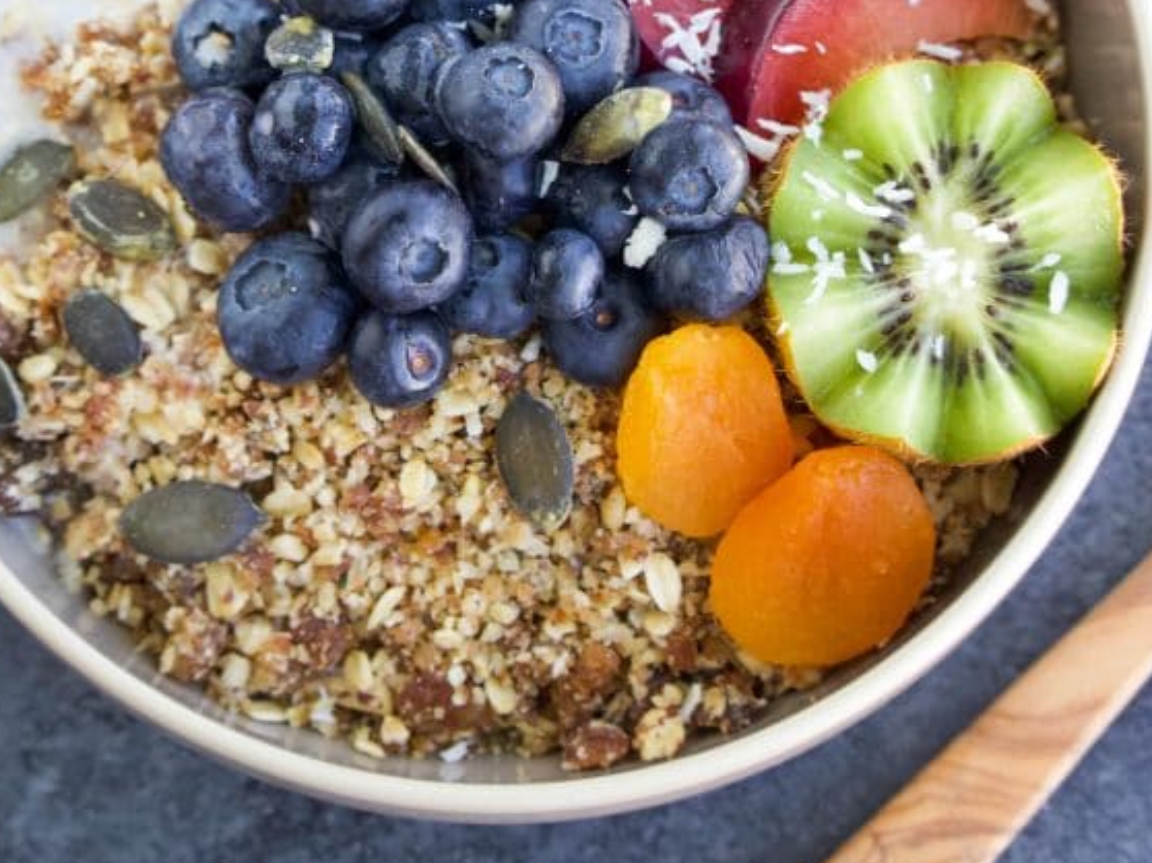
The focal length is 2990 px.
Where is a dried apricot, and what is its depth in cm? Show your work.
Position in the image: (824, 558)
Edge pixels: (738, 643), (911, 475)
Apparent span = sqrt((911 - 738)**2 + (643 - 475)**2) = 241 px
True span ~ 2.7 cm
Depth = focal length * true span / apparent span = 2990 * 2.7 / 241 = 33.5 cm
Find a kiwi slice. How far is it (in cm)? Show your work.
Position in the image: (944, 261)
Edge pixels: (932, 62), (956, 463)
Apparent span = sqrt((956 - 932)**2 + (463 - 62)**2) = 402 px
True span ~ 4.6 cm
Depth = focal length * true span / apparent span = 2990 * 4.6 / 402 = 34.2 cm
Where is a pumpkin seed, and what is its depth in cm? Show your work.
Position in the image: (190, 521)
Edge pixels: (120, 527), (263, 515)
Apparent span = sqrt((263 - 120)**2 + (527 - 515)**2) = 144 px
True span ~ 1.6 cm
Depth = focal length * true span / apparent span = 2990 * 1.6 / 144 = 33.2 cm
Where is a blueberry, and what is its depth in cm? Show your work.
Position in the image: (219, 164)
Edge pixels: (186, 100), (254, 228)
Apparent span = sqrt((254 - 186)**2 + (228 - 100)**2) = 145 px
True span ~ 1.6 cm
Depth = focal length * true span / apparent span = 2990 * 1.6 / 145 = 33.0 cm
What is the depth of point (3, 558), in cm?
34.8
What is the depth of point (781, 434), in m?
0.337
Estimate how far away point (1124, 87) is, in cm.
34.6
